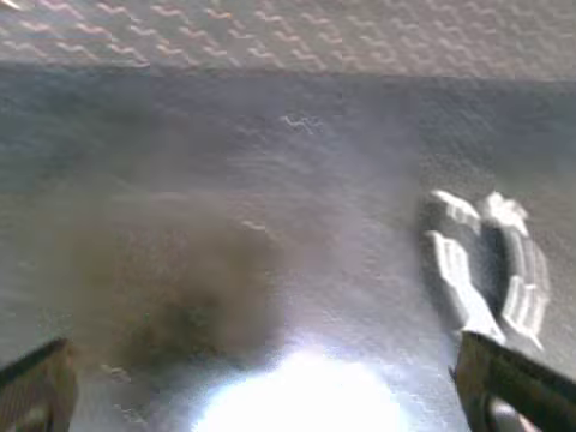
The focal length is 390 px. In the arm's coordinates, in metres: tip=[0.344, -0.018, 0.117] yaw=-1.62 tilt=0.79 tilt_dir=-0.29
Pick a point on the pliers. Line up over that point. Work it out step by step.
Pliers: at (455, 279)
Where the gripper would land: (221, 347)
Error right in the image ≈ 0.133 m
Error up in the image ≈ 0.041 m
Image right, in the arm's axes = (cos(yaw), sin(yaw)) = (cos(-1.62), sin(-1.62)) = (-0.049, -0.999)
Image up, in the arm's axes = (-sin(yaw), cos(yaw)) = (0.999, -0.049)
Move = error right · image right + error up · image up = 0.133 · (-0.049, -0.999) + 0.041 · (0.999, -0.049) = (0.034, -0.135) m
Target = tip + move = (0.344, -0.018) + (0.034, -0.135) = (0.378, -0.153) m
Length of the move = √(0.034² + (-0.135)²) = 0.139 m
Lined up before the move (within 0.02 m)? 0.139 ≥ 0.02, so no
